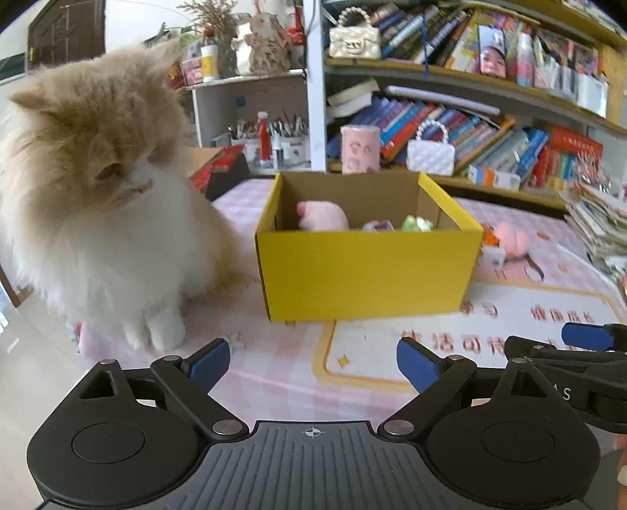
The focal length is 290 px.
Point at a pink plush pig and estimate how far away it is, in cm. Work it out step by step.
Location: (318, 216)
Edges: (298, 216), (345, 216)
Span in the image = 345 − 298 = 47 px
Physical span ≈ 6.9 cm
Depth = focal length × physical span ÷ span in the image = 290 × 6.9 ÷ 47 = 42.6 cm
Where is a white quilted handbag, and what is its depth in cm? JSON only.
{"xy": [349, 41], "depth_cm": 53.8}
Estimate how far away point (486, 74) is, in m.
0.518
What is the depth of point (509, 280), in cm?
39.2
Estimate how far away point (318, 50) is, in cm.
56.2
